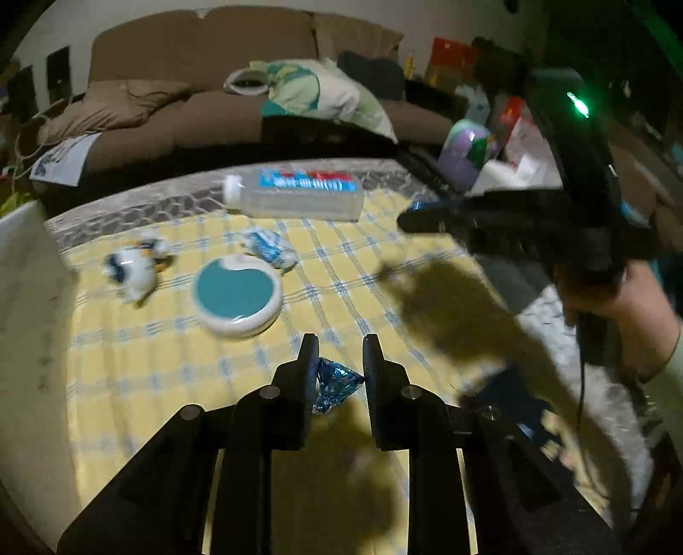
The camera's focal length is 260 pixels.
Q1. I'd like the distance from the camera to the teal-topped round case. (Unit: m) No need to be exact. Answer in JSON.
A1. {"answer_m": 0.19}

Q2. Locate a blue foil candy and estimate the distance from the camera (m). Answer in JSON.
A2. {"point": [334, 381], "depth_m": 0.12}

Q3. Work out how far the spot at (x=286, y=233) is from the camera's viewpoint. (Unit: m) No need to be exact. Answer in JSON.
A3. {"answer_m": 0.28}

